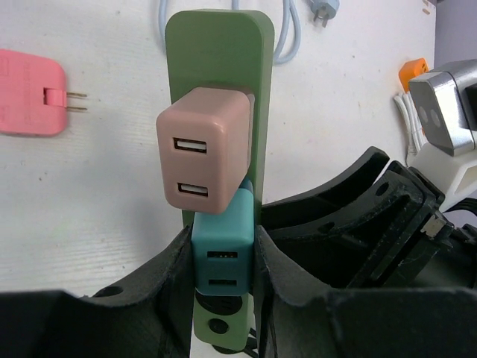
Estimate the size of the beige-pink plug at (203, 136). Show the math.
Physical size ≈ 4.9 cm
Edges: (200, 211), (205, 88)
Size in the image = √((205 - 200)² + (211 - 88)²) = 123 px
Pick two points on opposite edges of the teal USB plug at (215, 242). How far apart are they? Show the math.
Physical size ≈ 2.5 cm
Edges: (191, 242), (253, 242)
Size in the image = 253 - 191 = 62 px
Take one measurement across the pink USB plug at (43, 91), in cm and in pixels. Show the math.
Physical size ≈ 6.5 cm
Edges: (43, 57), (43, 135)
Size in the image = 135 - 57 = 78 px
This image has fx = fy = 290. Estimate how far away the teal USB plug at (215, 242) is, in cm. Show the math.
Distance = focal length × physical size / size in the image = 290 × 2.5 / 62 = 11.7 cm
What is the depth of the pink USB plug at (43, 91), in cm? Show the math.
Distance = focal length × physical size / size in the image = 290 × 6.5 / 78 = 24.2 cm
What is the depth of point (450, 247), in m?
0.156
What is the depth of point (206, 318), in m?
0.205
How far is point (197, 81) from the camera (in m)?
0.127
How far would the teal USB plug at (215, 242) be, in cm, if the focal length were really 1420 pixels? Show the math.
Distance = focal length × physical size / size in the image = 1420 × 2.5 / 62 = 57.3 cm
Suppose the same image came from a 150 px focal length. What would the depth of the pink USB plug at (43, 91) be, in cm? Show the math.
Distance = focal length × physical size / size in the image = 150 × 6.5 / 78 = 12.5 cm
